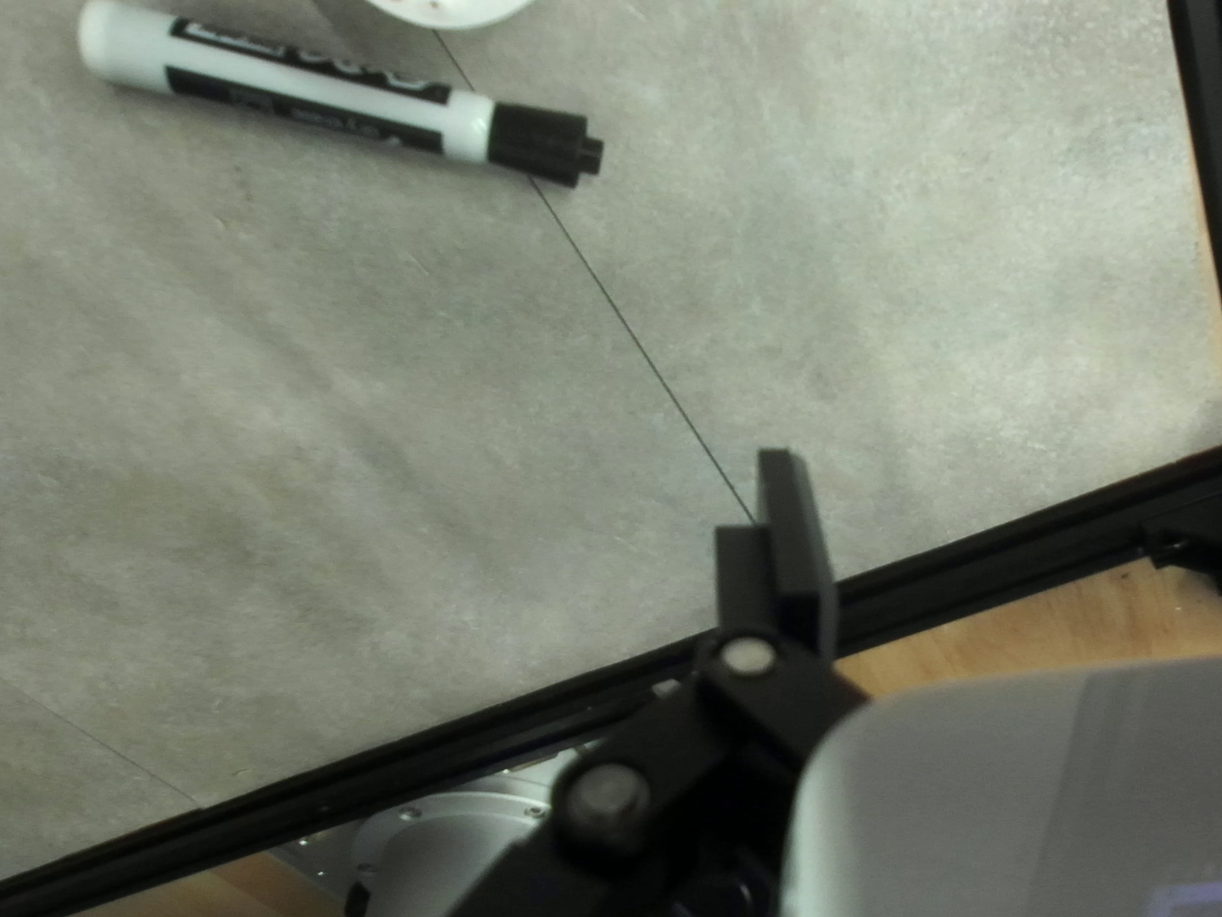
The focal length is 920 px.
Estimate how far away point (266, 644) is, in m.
0.33
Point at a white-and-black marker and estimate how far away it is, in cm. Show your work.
Pixel: (330, 95)
Endpoints: (330, 129), (346, 65)
Size in pixels = √((346 - 330)² + (129 - 65)²) = 66 px
Actual size ≈ 1.5 cm
Depth = focal length × actual size / size in pixels = 920 × 1.5 / 66 = 20.9 cm
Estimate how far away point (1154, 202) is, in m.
0.25
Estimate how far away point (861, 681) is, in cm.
36.7
